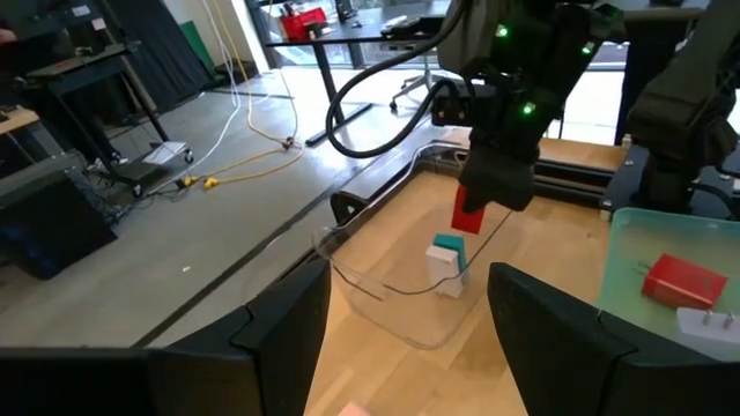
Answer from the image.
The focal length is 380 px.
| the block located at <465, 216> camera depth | 0.4 metres |
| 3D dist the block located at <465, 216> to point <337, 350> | 0.2 metres |
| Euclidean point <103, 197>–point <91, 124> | 0.6 metres |
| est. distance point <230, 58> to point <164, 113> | 1.1 metres |
